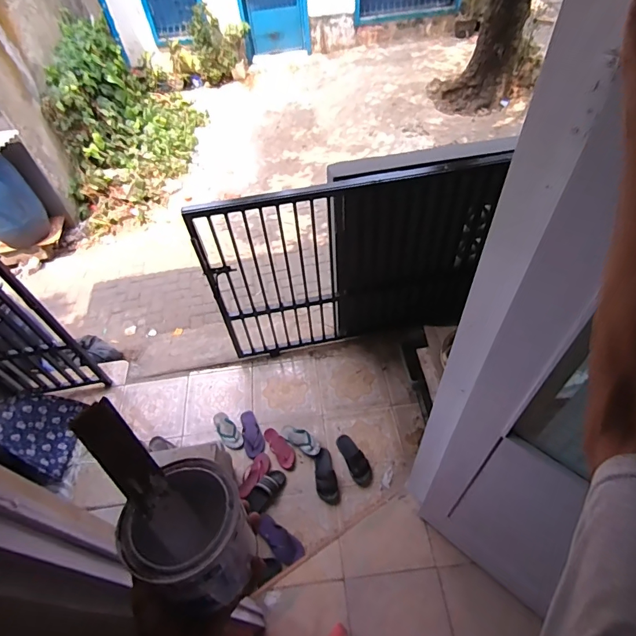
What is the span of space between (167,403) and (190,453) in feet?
2.44

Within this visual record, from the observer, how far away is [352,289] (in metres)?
2.35

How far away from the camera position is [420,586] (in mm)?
1652

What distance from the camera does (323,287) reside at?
2419 millimetres

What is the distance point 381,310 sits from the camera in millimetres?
2416

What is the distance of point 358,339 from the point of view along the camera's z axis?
99.65 inches

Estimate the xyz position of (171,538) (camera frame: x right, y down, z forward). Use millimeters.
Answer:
(-135, 204, 366)

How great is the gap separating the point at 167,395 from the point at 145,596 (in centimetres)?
218.1

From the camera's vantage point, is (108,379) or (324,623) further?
(108,379)

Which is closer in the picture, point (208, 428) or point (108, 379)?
point (208, 428)

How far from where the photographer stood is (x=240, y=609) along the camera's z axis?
157.2 centimetres

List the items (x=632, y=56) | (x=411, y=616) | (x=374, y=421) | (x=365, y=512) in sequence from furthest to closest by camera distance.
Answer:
(x=374, y=421) > (x=365, y=512) > (x=411, y=616) > (x=632, y=56)

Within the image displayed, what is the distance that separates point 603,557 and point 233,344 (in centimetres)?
243.1

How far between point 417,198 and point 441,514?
1.43m

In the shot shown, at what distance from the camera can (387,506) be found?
1.86 meters

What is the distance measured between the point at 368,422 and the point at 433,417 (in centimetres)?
92.5

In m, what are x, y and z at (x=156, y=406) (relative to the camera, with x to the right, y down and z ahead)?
(-0.974, 0.534, 2.388)

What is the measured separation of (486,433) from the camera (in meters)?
1.04

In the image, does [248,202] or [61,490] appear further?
[61,490]

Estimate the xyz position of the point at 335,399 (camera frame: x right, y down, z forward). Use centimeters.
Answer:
(10.1, 48.0, 233.0)

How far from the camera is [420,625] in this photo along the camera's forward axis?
5.141ft

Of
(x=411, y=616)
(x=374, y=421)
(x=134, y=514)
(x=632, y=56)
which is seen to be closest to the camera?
(x=632, y=56)

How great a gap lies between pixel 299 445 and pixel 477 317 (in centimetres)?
149.4
